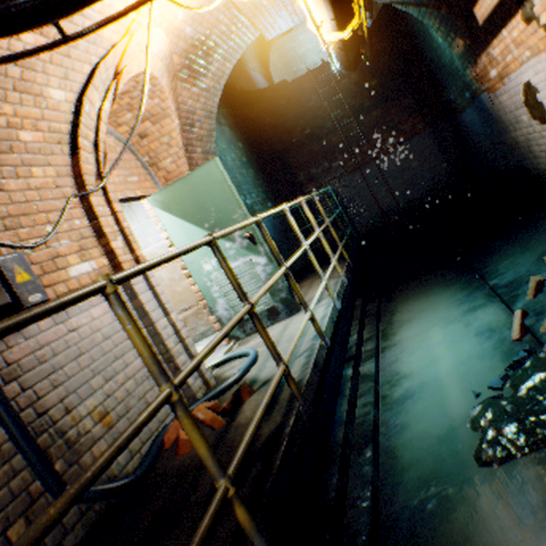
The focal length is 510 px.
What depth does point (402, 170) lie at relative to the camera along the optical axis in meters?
12.3

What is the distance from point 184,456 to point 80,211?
91.6 inches

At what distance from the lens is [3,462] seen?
319 centimetres

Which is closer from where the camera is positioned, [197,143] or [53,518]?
[53,518]

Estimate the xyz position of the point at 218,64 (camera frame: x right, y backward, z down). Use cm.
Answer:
(-77, -762, -313)

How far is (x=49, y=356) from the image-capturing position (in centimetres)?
382

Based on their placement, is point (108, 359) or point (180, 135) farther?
point (180, 135)

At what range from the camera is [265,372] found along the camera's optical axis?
4626 millimetres

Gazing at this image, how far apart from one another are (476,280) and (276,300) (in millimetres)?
2957

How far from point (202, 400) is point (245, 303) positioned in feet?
5.20

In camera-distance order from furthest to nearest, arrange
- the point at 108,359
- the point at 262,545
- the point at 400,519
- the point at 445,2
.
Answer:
the point at 445,2, the point at 108,359, the point at 400,519, the point at 262,545

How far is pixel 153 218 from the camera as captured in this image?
6.69 meters

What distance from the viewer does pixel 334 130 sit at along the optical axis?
12.4 metres

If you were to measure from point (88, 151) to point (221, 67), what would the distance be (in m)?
3.66

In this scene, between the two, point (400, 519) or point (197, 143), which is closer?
point (400, 519)

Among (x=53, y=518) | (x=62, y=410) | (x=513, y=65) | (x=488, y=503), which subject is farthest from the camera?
(x=513, y=65)

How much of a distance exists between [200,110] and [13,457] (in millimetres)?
5704

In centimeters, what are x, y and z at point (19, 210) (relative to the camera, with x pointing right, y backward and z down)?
(-181, -410, -48)

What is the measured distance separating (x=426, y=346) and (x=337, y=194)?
7.53m

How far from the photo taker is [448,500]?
10.7 feet

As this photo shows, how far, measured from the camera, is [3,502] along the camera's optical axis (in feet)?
10.1

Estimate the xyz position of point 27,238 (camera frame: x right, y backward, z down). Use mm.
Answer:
(-1736, -4079, -273)

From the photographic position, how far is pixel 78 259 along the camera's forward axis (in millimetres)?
4521
